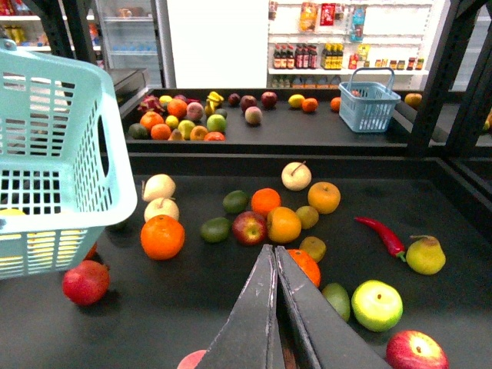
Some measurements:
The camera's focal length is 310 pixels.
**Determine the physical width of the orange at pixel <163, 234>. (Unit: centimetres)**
Something like 9.3 centimetres.

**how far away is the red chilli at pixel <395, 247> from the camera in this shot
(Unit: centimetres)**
It's about 68.1 centimetres away.

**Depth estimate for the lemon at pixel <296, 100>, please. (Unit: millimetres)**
It's roughly 1585 millimetres from the lens.

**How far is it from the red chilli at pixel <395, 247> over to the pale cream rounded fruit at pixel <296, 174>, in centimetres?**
It comes to 33.4 centimetres.

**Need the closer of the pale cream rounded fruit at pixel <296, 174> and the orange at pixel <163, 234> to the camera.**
The orange is in front.

